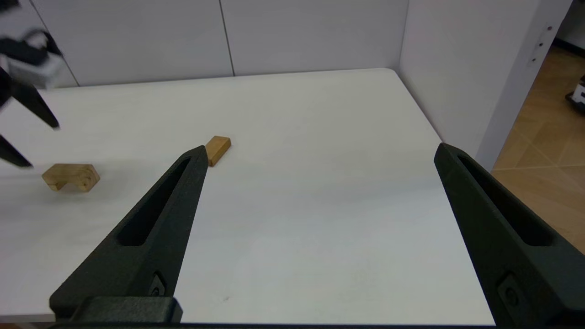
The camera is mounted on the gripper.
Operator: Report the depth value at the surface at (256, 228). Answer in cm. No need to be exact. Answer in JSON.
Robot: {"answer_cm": 34}
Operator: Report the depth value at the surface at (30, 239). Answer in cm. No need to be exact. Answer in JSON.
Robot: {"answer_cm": 35}
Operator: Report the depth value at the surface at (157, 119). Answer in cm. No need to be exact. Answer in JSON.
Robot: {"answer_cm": 56}
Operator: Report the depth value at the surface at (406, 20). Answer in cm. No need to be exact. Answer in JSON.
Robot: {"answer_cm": 62}
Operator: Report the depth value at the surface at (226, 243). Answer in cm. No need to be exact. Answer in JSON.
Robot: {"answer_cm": 32}
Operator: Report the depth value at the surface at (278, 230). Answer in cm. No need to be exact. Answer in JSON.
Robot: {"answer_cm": 33}
